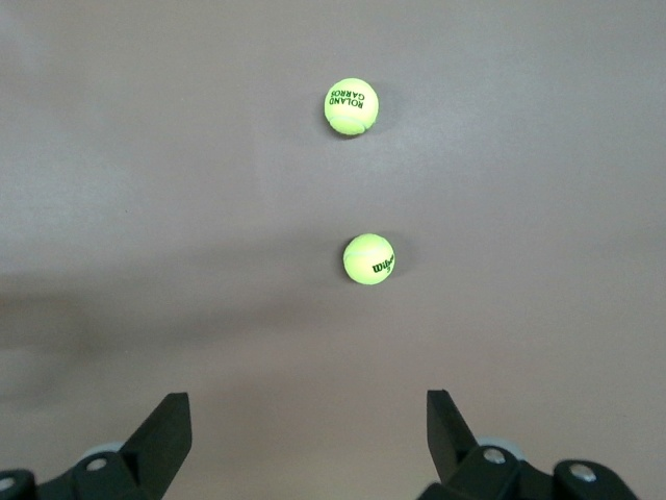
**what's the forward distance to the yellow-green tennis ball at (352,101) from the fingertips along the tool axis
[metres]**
about 0.339 m

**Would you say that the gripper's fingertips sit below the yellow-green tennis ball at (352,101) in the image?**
yes

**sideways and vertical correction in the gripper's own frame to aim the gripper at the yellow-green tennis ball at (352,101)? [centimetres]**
3.4 cm to the right, 20.0 cm up

